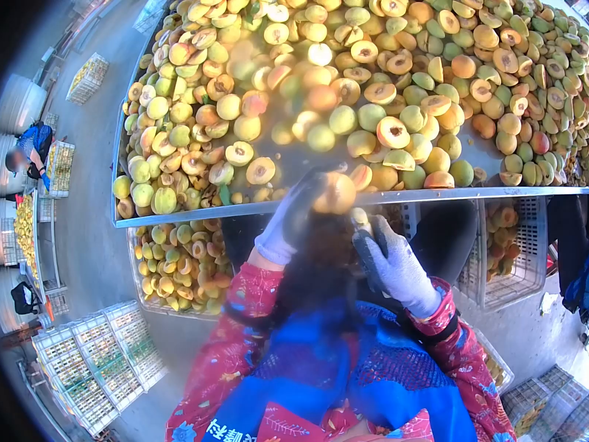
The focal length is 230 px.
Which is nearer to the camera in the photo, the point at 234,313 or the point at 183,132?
the point at 234,313

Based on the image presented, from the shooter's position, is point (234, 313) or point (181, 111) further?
point (181, 111)

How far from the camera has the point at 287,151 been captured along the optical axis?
490mm

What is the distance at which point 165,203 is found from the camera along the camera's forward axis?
0.45 meters

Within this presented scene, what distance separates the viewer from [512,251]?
0.65 m

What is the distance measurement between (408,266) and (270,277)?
19.6 centimetres

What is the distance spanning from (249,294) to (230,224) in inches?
9.92

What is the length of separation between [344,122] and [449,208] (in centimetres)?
32.1

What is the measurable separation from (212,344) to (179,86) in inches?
22.19

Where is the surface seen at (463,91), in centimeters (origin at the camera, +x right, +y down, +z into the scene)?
(37.9, -30.7, 34.8)

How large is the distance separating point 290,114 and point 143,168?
1.224 feet

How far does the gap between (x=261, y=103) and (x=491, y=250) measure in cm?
92.0

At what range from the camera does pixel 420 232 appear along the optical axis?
49.2 cm

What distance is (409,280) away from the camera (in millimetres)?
249

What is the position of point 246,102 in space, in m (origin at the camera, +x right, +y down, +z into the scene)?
(-0.110, -0.257, 0.438)

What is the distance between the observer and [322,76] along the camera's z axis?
39.5 centimetres

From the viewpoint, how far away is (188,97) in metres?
0.48

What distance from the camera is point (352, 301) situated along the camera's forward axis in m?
0.45

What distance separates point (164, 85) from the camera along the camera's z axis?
439 mm

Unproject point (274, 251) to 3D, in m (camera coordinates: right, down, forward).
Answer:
(-0.028, 0.042, 0.314)
